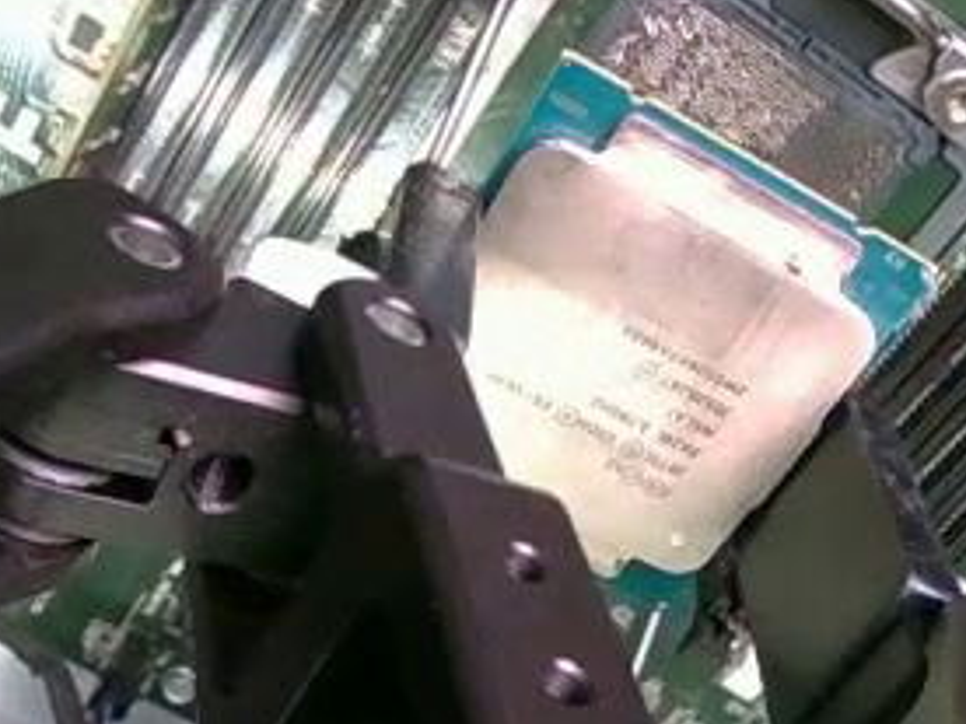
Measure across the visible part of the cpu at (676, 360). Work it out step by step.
Physical size: about 4.3 cm
Edges: (477, 241), (810, 441)
Size in the image = sqrt((810 - 477)^2 + (441 - 241)^2) = 388 px
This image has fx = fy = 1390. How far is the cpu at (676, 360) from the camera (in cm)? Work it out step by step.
Distance = focal length * physical size / size in the image = 1390 * 4.3 / 388 = 15.4 cm
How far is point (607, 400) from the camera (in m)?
0.15
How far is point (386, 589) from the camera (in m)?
0.09
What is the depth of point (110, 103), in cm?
21.0
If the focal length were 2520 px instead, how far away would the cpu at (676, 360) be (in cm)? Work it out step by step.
Distance = focal length * physical size / size in the image = 2520 * 4.3 / 388 = 27.9 cm
